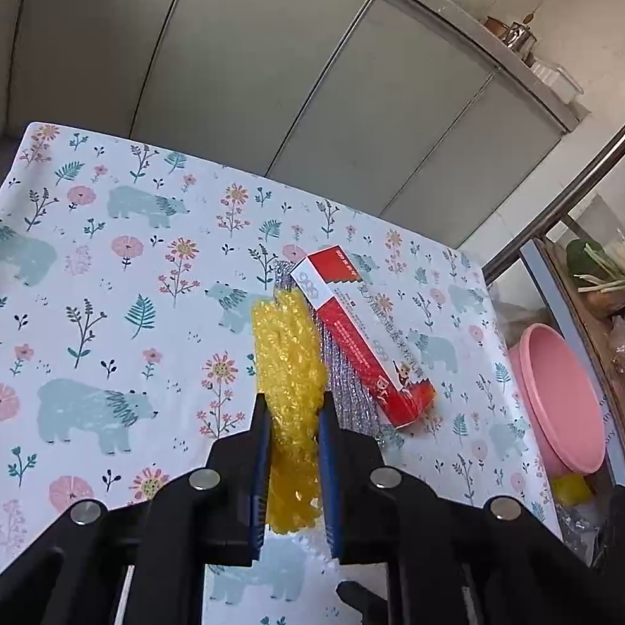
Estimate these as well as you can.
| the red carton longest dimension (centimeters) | 14 |
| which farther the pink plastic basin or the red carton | pink plastic basin |
